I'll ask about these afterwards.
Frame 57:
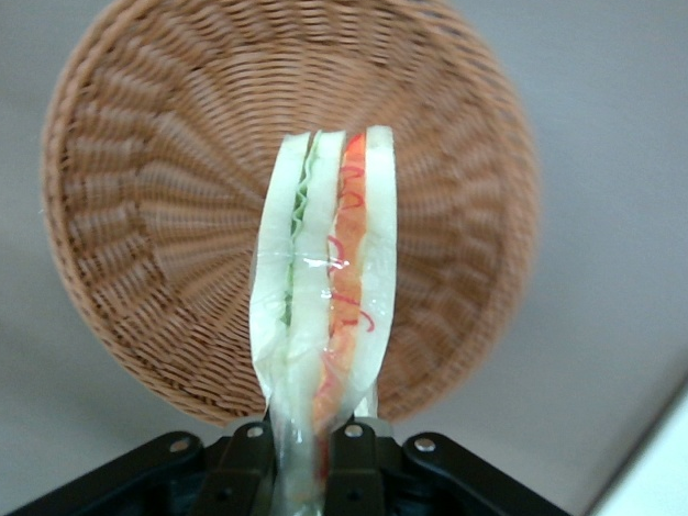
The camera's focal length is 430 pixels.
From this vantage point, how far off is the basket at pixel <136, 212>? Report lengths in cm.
about 29.9 cm
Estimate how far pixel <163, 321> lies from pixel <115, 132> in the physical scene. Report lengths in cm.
about 13.0 cm
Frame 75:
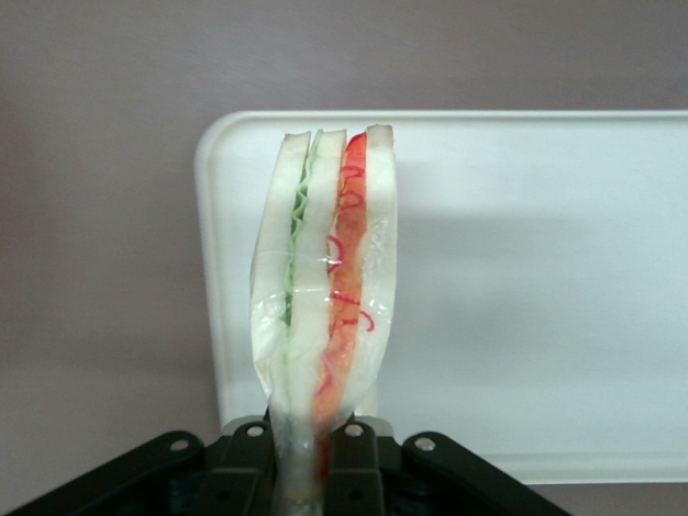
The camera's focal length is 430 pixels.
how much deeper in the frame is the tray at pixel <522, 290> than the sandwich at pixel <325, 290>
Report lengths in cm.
about 15.3 cm
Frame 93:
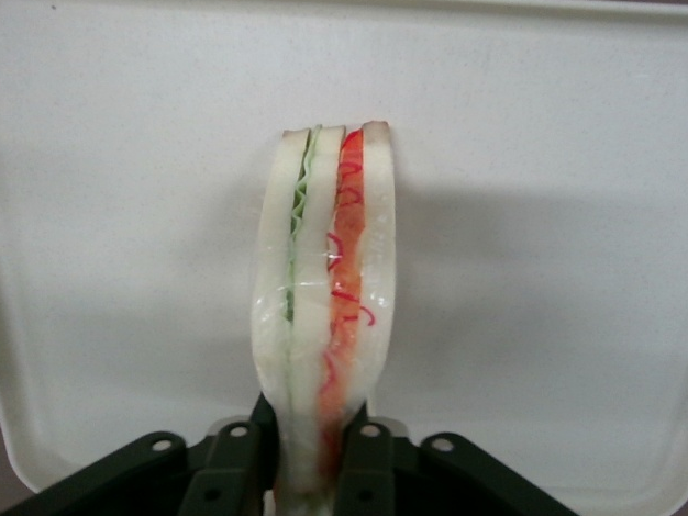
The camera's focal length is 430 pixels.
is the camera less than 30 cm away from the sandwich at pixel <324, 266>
yep
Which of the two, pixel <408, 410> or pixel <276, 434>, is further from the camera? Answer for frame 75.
pixel <408, 410>
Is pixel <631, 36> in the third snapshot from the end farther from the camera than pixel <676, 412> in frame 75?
nope
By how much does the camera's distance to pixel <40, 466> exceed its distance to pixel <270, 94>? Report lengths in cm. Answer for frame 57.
about 11.5 cm
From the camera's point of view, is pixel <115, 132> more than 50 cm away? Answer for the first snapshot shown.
nope
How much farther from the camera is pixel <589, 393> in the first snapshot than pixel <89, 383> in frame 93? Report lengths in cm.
8.7 cm
